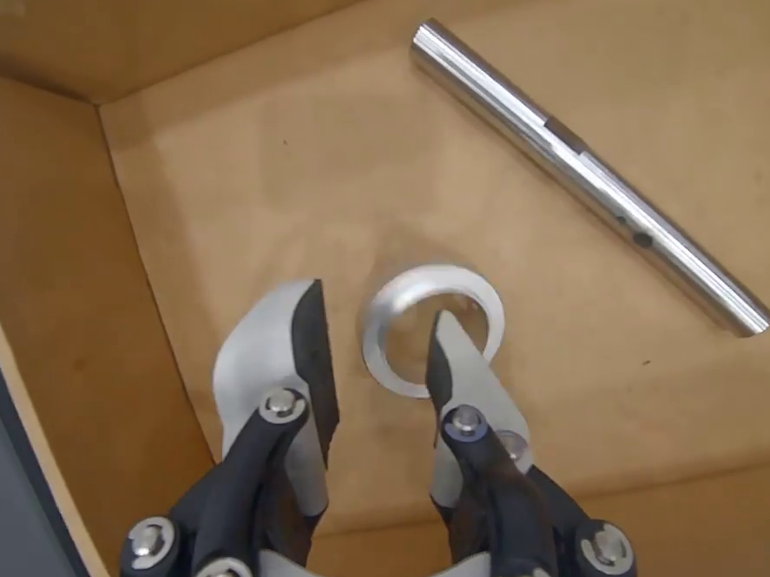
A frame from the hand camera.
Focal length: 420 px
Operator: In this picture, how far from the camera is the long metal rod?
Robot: roughly 138 mm
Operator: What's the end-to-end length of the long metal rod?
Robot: roughly 156 mm
